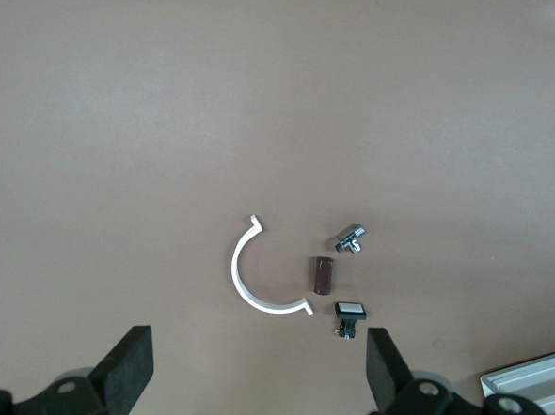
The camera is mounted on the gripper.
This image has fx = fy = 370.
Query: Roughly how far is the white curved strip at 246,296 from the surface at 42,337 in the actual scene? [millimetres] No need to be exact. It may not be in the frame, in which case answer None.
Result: 378
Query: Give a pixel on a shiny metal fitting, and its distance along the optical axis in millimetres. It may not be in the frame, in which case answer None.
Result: 353,238, 619 millimeters
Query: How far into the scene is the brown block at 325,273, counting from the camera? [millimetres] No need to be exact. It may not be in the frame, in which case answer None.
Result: 621
